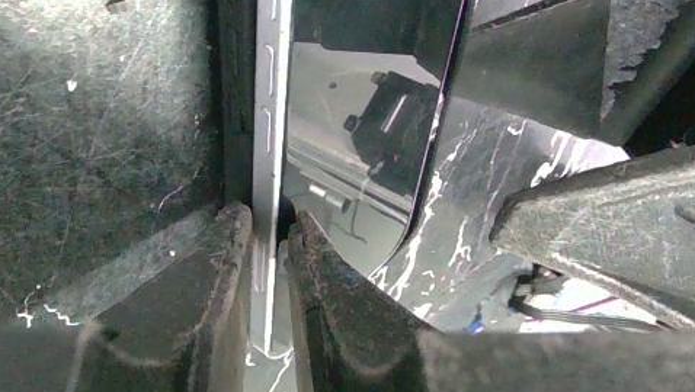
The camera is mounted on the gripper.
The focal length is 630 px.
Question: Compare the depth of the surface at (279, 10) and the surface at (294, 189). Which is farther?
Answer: The surface at (294, 189).

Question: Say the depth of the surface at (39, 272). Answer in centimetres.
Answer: 12.5 cm.

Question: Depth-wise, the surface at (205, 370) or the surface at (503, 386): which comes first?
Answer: The surface at (503, 386).

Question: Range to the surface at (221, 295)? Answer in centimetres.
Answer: 9.1 cm.

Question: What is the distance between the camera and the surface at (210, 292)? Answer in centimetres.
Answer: 9.1 cm.

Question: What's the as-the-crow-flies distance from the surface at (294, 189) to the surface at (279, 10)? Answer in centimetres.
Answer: 4.6 cm.

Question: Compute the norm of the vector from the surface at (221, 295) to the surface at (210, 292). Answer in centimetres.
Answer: 0.2 cm.

